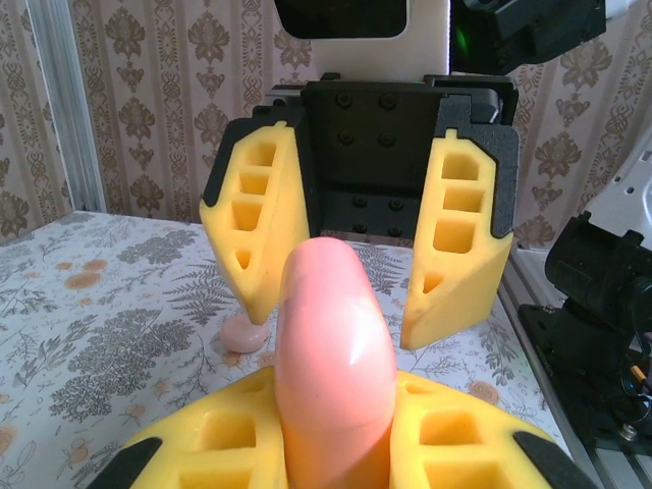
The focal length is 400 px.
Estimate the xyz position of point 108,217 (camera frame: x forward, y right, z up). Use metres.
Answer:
(0.688, -0.385, 0.048)

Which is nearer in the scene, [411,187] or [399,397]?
[399,397]

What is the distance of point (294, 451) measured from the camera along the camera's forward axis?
6.5cm

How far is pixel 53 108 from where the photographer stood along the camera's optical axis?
673mm

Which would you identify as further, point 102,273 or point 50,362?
point 102,273

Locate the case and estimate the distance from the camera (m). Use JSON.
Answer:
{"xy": [331, 341], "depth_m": 0.063}

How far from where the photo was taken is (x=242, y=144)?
0.14 meters

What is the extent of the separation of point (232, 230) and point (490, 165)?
0.08 m

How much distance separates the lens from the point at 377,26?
5.22 inches

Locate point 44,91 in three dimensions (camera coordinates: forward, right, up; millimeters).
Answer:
(656, -476, 257)

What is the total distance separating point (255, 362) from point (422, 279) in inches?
12.45

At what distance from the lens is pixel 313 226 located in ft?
0.57

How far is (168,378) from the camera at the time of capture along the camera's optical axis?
0.36 m

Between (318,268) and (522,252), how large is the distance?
2.150 feet

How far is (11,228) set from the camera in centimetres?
62.2

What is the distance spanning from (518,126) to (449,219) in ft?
1.93

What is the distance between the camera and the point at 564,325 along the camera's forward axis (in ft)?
1.26

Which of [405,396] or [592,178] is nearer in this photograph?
[405,396]
